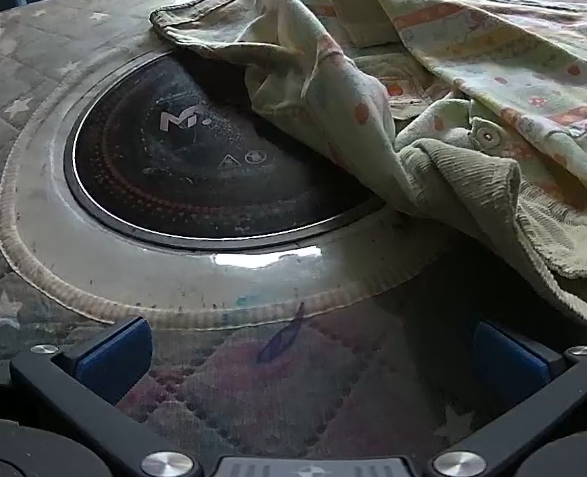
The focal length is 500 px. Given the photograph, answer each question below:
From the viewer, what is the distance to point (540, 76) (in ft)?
0.952

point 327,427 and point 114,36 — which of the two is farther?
point 114,36

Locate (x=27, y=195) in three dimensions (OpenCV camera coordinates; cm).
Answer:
(-15.7, -2.3, 26.5)

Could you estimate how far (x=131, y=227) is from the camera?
244mm

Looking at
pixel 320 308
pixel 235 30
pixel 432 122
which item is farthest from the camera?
pixel 235 30

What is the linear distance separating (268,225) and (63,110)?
0.198 metres

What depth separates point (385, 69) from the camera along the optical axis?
12.49 inches

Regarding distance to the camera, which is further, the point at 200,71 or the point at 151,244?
the point at 200,71

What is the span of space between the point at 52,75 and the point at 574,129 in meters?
0.387

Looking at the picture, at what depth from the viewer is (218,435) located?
0.165 meters

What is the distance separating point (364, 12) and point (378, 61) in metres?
0.067

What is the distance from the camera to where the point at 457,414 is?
0.534ft

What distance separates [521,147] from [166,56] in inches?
10.86

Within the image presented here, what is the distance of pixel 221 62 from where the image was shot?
35.5 centimetres

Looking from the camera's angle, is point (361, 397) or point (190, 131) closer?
point (361, 397)

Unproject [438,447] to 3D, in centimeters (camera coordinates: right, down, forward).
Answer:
(4.8, 7.2, 15.5)

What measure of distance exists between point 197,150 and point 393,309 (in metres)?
0.151

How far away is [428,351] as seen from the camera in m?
0.181

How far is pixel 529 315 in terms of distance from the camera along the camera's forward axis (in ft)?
0.613

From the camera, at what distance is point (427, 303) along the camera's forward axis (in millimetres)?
197

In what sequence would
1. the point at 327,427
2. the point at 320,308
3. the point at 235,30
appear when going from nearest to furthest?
the point at 327,427 < the point at 320,308 < the point at 235,30

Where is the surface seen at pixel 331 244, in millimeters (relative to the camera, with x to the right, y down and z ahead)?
(17, 3, 223)

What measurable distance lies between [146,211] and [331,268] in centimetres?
10.3
